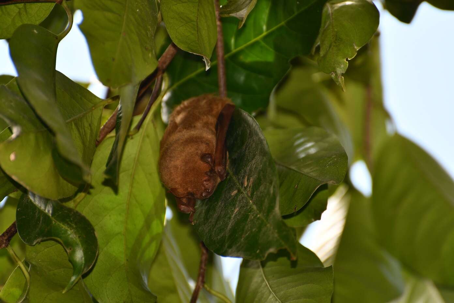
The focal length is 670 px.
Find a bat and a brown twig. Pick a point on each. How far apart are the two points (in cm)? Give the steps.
Bat: at (195, 150), depth ≈ 38.6 cm
Brown twig: at (141, 90), depth ≈ 37.6 cm
Gap across the image ≈ 4.5 cm
Depth gap = 38.6 − 37.6 = 1.0 cm
Straight-line distance = √(gap across the image² + depth gap²) = √(4.5² + 1.0²) = 4.6 cm
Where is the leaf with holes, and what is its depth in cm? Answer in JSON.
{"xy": [245, 199], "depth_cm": 30.8}
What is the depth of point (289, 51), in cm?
39.2
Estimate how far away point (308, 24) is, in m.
0.378
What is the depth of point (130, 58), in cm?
29.6
